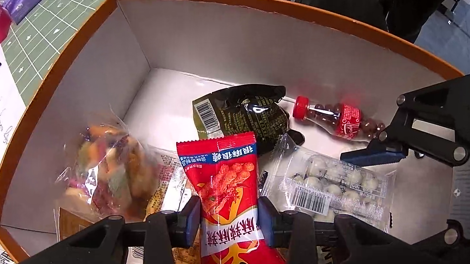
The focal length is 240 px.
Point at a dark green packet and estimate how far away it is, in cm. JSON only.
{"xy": [250, 116], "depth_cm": 20.9}
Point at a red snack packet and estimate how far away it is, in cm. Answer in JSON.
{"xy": [228, 184], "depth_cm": 15.6}
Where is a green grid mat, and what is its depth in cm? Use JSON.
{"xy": [52, 25], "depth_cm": 34.4}
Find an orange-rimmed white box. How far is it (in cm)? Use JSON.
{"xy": [95, 74], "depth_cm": 18.2}
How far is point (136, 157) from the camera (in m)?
0.184
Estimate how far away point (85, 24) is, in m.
0.149
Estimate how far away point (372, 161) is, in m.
0.146
